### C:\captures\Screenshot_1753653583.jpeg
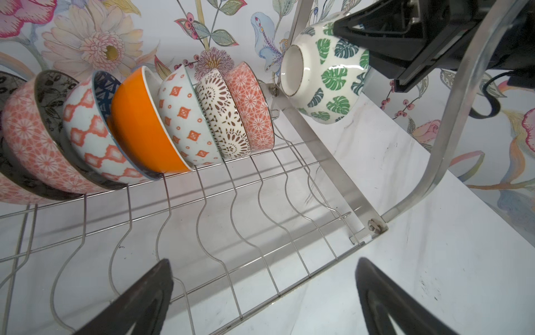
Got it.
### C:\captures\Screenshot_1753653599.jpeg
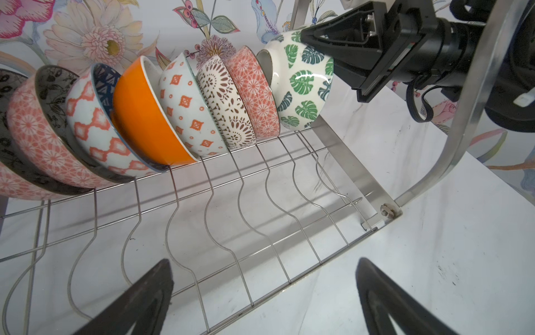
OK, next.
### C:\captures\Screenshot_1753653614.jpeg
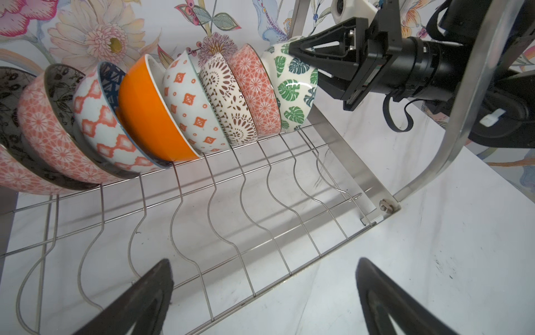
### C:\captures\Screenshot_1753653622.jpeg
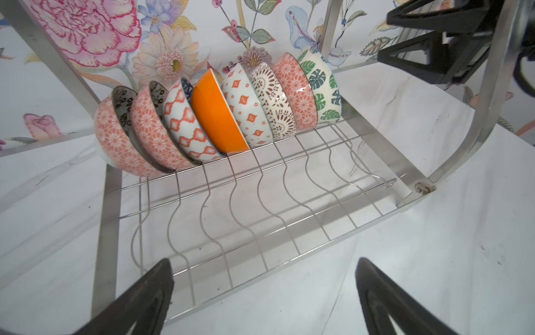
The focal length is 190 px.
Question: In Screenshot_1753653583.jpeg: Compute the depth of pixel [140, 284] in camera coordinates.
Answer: 0.076 metres

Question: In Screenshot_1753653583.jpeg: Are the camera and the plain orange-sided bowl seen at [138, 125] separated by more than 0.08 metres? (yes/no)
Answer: Yes

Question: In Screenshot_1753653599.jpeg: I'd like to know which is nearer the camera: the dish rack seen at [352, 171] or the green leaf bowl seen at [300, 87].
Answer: The green leaf bowl

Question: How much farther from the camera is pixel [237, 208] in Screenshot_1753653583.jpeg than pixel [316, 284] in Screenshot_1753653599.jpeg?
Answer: 0.048 metres

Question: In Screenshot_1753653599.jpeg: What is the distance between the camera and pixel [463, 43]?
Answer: 0.171 metres

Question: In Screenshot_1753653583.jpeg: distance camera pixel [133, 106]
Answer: 0.164 metres

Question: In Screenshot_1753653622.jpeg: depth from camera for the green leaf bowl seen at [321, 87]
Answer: 0.252 metres

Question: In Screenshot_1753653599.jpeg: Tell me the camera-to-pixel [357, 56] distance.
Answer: 0.175 metres

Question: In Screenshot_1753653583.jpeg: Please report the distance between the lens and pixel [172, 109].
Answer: 0.181 metres

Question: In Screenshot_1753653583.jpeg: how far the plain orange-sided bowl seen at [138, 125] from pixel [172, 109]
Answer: 0.032 metres

